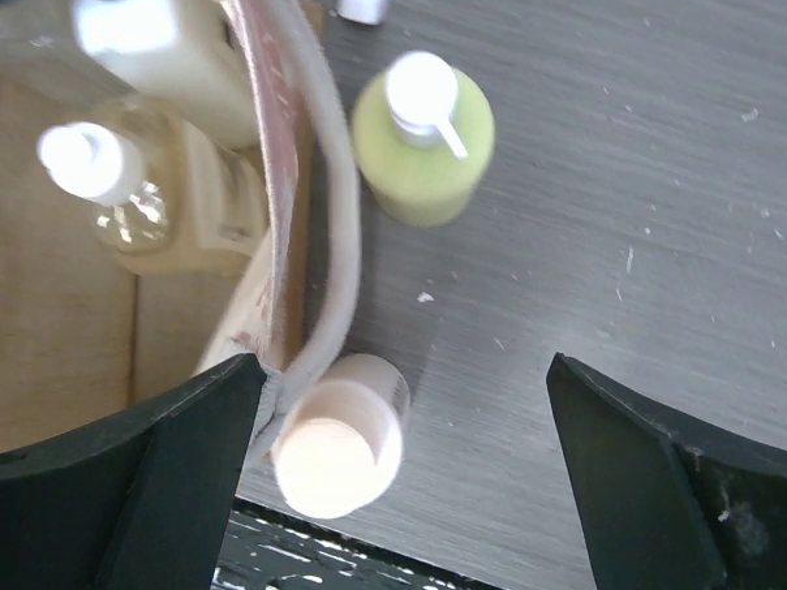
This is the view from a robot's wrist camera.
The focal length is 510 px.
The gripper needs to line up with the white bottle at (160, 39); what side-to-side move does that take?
left by 10.8 cm

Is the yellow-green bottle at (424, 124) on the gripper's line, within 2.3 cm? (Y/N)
Y

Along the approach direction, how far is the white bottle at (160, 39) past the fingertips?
15.1 cm

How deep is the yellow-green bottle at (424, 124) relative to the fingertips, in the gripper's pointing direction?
11.8 cm

